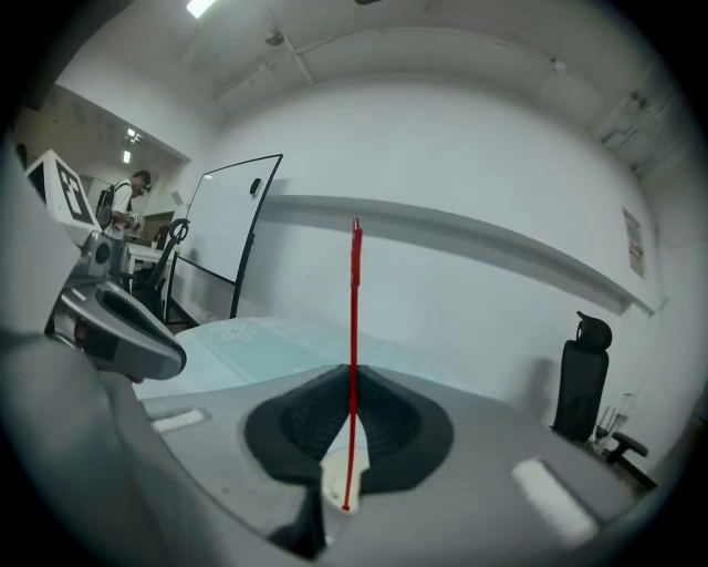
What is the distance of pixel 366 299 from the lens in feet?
3.32

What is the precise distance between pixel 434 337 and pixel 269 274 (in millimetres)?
1233

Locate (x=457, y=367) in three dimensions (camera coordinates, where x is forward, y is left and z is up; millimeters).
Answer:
(825, -601, -506)

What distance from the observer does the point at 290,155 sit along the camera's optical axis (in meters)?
1.12

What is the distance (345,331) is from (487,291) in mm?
865

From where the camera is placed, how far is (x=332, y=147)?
1.02 m

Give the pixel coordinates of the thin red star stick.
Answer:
[354,321]

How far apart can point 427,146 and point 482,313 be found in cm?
108.7

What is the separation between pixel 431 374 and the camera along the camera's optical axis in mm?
585

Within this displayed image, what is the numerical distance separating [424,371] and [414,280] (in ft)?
1.68

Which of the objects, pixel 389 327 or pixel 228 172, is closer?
pixel 389 327

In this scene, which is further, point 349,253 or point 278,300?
point 278,300

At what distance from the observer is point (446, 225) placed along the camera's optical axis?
92.6cm

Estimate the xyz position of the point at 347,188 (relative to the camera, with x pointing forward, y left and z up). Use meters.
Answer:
(0.944, 0.043, 0.563)

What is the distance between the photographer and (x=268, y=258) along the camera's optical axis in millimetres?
1239

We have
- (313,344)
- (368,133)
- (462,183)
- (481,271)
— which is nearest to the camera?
(313,344)

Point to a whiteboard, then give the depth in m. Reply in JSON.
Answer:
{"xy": [226, 237], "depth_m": 0.973}

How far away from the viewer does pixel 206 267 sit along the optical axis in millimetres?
1011

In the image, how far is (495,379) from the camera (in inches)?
29.34
